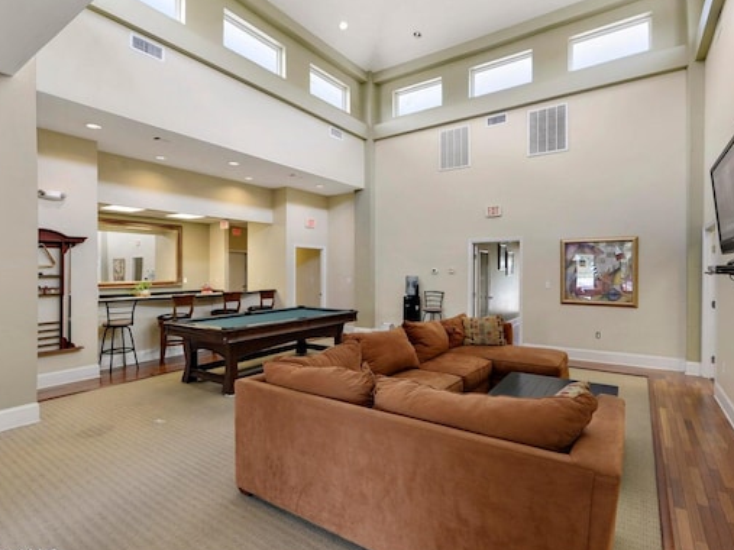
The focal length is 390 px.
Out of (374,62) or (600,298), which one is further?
(374,62)

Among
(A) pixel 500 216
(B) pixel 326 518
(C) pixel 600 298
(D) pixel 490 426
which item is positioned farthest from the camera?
(A) pixel 500 216

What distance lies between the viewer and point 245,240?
32.6ft

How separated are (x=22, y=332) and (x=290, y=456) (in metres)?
3.30

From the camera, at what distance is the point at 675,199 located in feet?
17.9

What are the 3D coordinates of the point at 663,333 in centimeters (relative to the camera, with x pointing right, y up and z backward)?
(441, -87, -553)

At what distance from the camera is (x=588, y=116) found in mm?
6179

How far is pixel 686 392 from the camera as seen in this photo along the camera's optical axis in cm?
443

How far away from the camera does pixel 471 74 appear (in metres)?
7.60

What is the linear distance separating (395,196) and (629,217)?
175 inches

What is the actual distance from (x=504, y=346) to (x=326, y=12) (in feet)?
21.4

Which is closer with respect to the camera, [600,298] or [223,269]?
[600,298]

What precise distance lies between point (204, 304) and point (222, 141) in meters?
2.87

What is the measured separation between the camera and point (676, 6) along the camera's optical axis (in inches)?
219

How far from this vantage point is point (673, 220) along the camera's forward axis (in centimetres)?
547

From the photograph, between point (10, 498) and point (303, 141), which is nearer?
point (10, 498)

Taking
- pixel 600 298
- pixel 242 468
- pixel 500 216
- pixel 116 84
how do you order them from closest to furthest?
pixel 242 468, pixel 116 84, pixel 600 298, pixel 500 216

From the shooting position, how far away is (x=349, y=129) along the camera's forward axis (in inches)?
327

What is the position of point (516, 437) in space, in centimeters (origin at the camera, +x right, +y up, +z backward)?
(60, -66, -155)

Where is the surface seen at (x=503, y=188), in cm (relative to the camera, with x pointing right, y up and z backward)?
(252, 158, -707)

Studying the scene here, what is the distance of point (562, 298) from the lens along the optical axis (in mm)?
6371

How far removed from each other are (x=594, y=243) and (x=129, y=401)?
6.72m

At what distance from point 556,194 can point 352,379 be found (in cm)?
580
